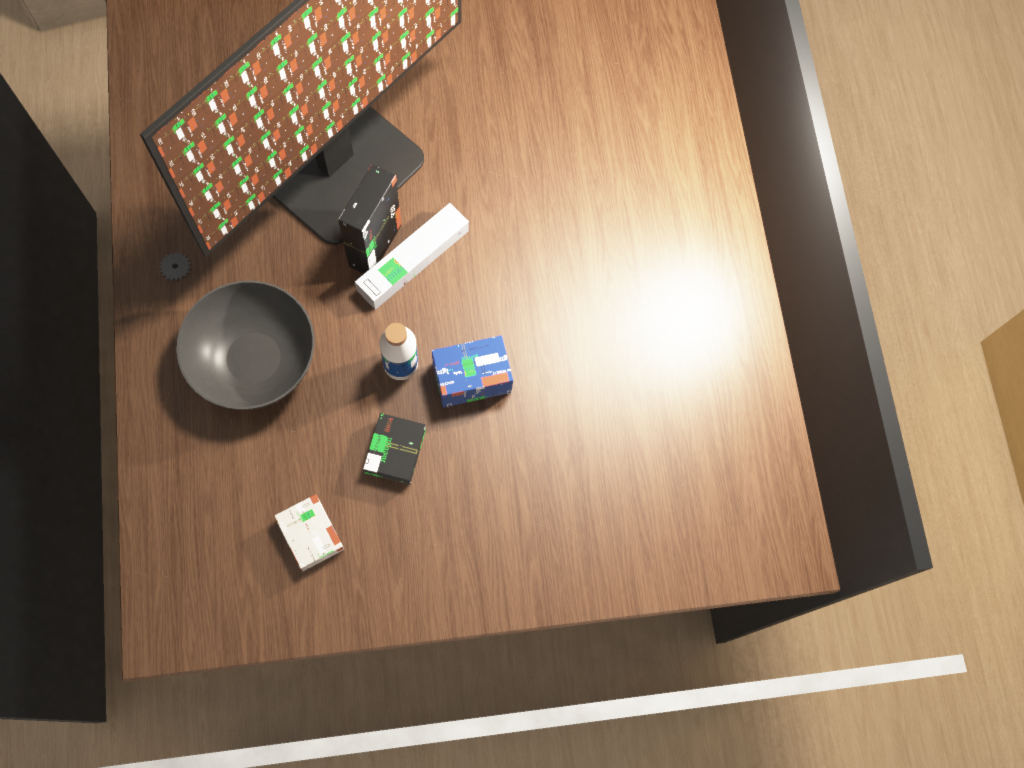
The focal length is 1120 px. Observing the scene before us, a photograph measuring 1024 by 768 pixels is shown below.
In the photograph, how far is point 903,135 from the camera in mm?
2804

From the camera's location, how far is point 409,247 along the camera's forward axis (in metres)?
1.71

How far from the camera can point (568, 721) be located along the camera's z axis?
125.9 cm

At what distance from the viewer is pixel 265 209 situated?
5.779 feet

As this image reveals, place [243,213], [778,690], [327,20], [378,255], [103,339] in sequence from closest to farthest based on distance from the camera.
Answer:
[778,690], [327,20], [243,213], [378,255], [103,339]

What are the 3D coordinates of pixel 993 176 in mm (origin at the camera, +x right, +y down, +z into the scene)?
(1192, -514, 2781)

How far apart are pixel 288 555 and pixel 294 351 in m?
0.30

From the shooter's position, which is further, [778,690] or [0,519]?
[0,519]

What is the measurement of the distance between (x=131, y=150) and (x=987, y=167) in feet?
6.74

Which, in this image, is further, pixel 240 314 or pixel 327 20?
pixel 240 314

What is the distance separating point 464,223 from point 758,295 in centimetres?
47.2

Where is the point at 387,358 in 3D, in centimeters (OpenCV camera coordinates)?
(-17.8, -3.6, 160.4)

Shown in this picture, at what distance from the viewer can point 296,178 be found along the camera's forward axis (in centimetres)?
176.9

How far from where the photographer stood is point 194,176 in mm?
1430

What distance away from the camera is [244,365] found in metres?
1.68

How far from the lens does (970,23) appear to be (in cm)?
291.4

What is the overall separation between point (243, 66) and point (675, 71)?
805 millimetres

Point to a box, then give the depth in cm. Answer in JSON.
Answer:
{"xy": [412, 256], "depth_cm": 170.9}
